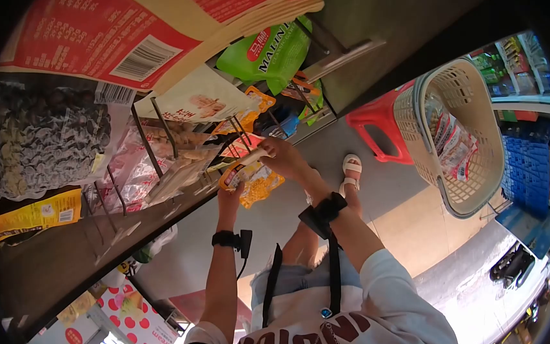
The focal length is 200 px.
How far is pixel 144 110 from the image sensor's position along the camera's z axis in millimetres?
245

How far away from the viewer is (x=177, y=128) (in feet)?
1.279

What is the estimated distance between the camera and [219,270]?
364 mm

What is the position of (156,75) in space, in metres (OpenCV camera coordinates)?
(-0.071, -0.060, 0.094)

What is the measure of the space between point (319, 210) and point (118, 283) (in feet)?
1.848

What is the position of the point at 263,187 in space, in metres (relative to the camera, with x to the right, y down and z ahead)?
(-0.035, 0.045, 0.587)

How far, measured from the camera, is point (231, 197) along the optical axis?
0.475 m

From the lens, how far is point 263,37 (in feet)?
0.607

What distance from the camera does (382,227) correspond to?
4.021ft

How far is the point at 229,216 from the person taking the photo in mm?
464

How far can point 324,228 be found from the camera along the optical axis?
1.101ft

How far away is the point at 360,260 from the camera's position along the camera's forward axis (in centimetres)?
29.5

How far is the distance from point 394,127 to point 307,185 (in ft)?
1.556

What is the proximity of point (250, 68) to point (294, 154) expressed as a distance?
7.25 inches

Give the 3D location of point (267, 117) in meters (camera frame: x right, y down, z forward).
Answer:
(-0.028, -0.210, 0.740)
